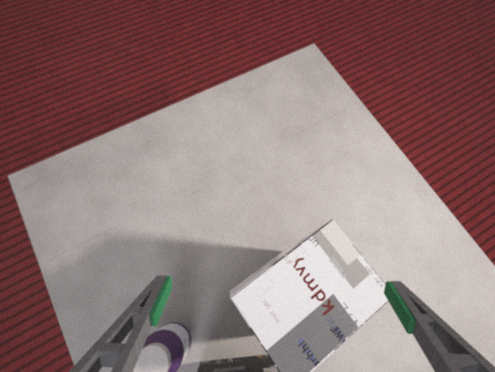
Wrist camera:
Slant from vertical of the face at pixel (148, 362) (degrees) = 90
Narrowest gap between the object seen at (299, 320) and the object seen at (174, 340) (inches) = 2.6
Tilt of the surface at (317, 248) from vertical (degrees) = 90
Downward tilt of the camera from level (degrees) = 70
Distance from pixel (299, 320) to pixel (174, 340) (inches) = 6.3
